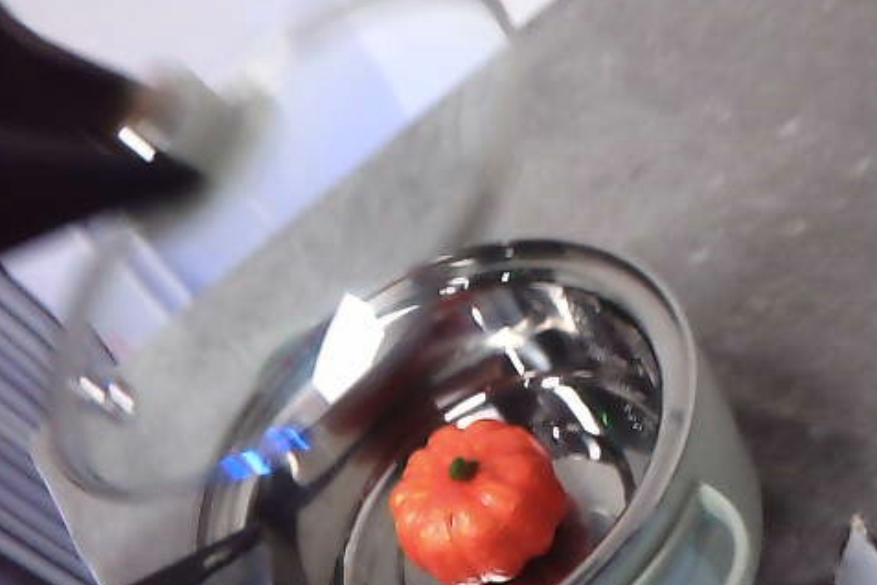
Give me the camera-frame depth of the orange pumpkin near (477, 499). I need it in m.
0.370
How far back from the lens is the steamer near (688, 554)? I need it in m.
0.306
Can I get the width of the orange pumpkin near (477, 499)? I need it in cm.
8.0
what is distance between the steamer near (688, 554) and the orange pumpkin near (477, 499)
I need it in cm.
10.6
